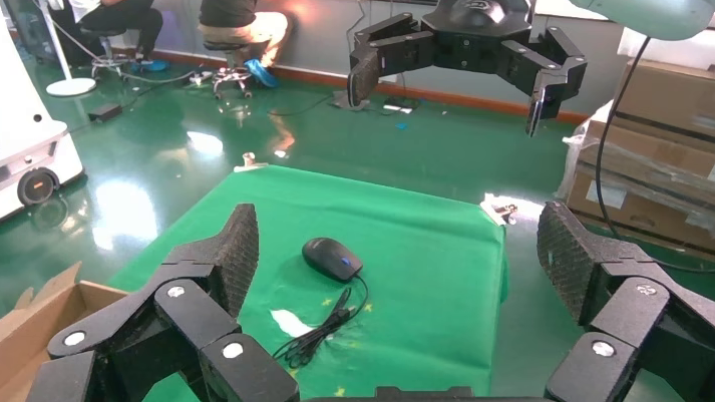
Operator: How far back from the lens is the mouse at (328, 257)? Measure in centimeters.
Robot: That's 70.5 centimeters.
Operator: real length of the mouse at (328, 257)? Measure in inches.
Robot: It comes to about 3.8 inches.
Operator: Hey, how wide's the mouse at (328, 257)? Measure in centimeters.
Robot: That'd be about 5.9 centimeters.
